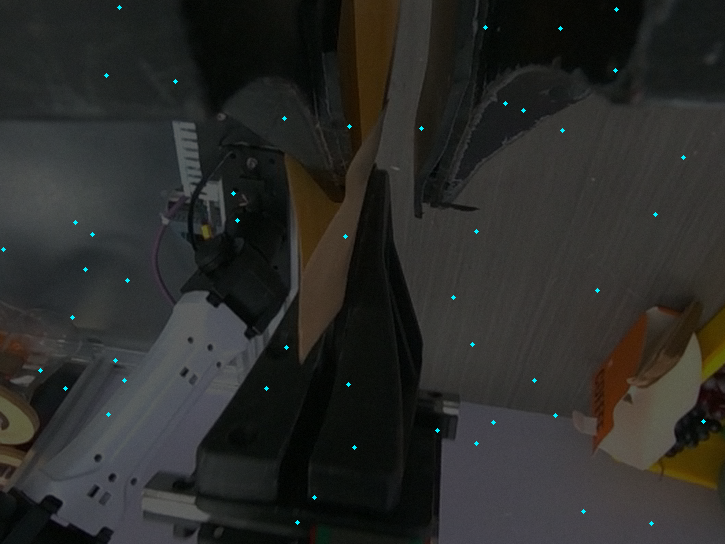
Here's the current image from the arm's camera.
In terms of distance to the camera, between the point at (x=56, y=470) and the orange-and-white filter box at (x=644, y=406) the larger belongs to the orange-and-white filter box at (x=644, y=406).
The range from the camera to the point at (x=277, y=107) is 8 cm.
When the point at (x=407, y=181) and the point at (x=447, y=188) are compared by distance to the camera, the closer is the point at (x=447, y=188).
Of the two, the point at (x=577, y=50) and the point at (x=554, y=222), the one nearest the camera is the point at (x=577, y=50).
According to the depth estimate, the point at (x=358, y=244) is 18 cm from the camera.
